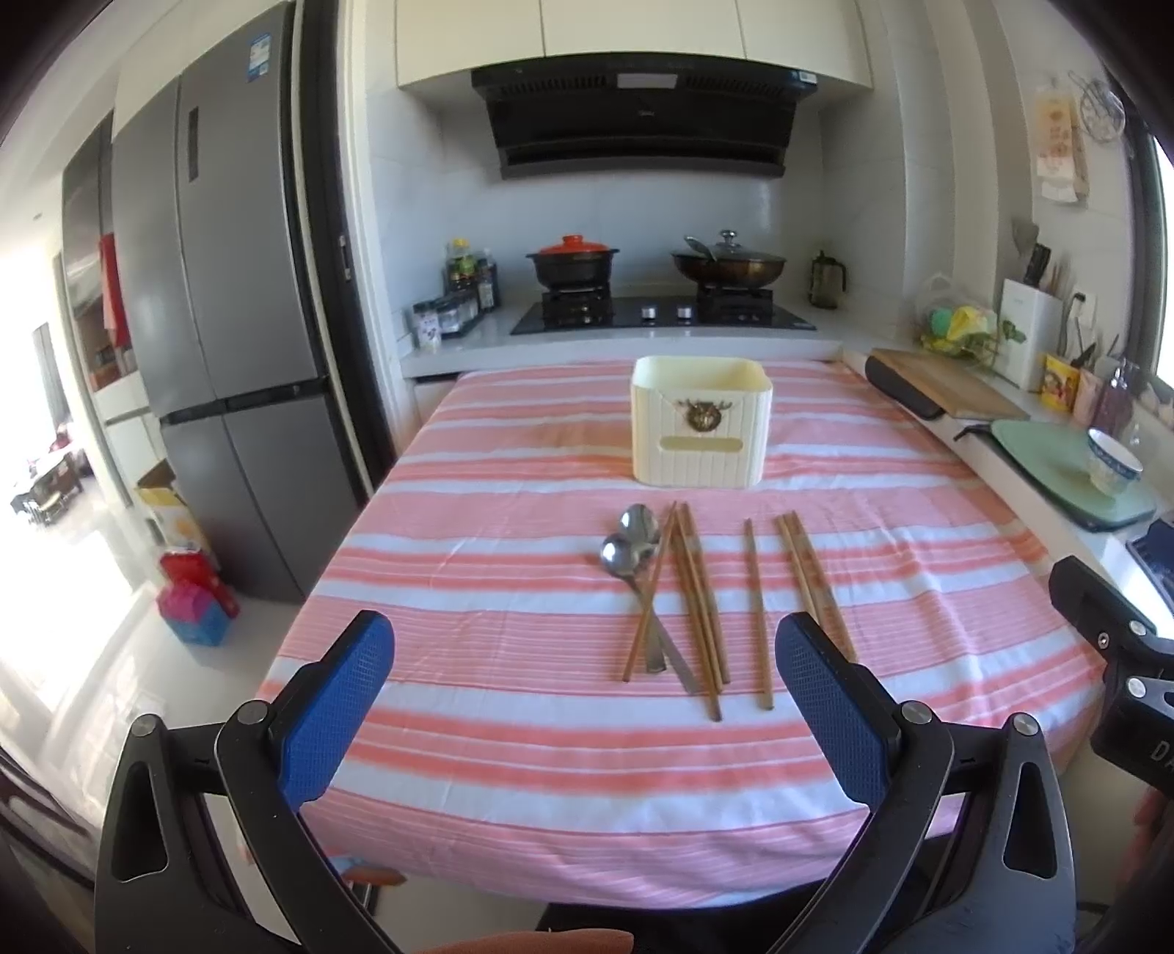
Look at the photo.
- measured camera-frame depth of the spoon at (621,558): 42.1cm
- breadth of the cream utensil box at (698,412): 15.7cm
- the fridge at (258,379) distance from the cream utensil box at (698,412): 107.7cm
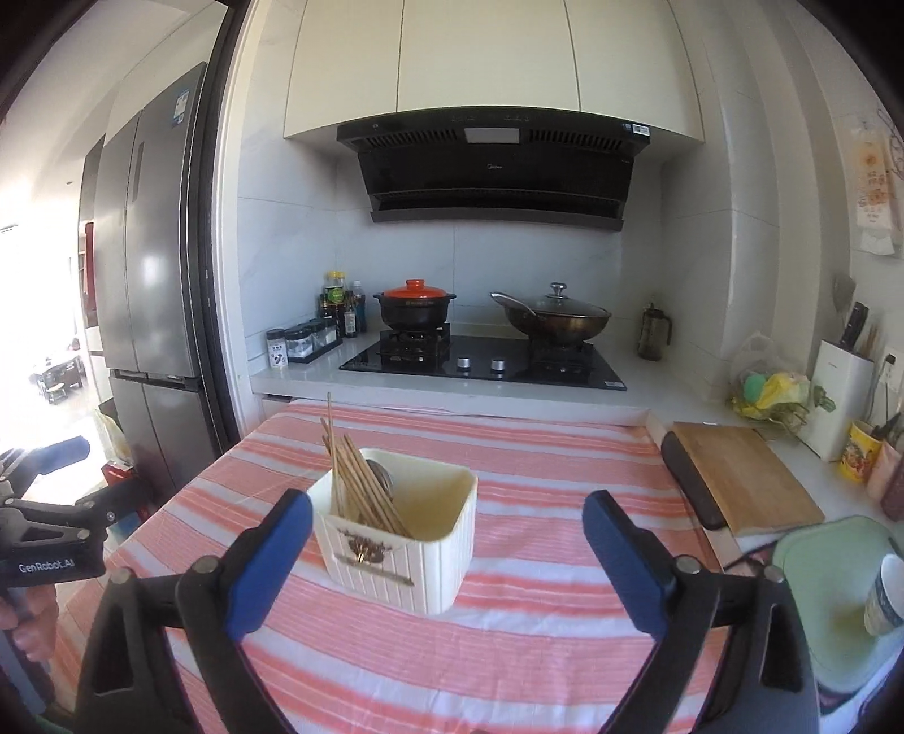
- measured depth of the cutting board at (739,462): 42.7cm
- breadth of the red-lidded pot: 20.2cm
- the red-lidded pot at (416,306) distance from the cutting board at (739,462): 87.9cm
